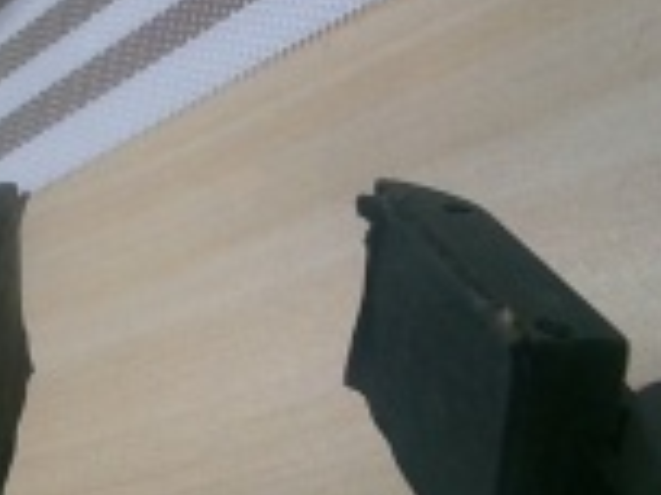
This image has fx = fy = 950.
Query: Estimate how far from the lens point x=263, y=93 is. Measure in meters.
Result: It's about 0.183 m away.
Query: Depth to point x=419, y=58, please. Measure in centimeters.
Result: Somewhere near 16.6 cm.
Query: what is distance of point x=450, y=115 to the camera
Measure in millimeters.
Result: Depth: 161 mm.
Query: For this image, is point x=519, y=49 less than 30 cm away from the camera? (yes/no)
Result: yes
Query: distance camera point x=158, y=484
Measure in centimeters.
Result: I'd say 18.0 cm.
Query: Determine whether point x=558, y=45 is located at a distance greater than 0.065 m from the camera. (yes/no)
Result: yes
